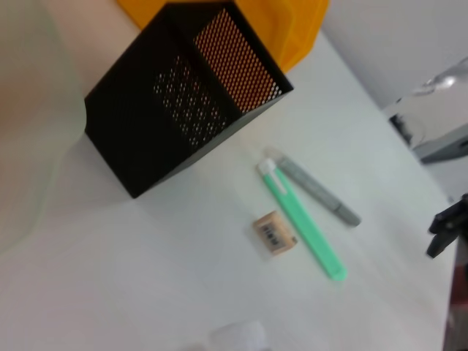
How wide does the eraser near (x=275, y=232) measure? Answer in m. 0.025
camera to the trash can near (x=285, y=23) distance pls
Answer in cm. 32.3
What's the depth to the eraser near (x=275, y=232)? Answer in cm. 35.7
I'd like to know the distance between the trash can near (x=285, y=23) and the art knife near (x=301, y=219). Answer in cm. 17.1
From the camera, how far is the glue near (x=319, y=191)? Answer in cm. 44.5
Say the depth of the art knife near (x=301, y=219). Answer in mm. 402
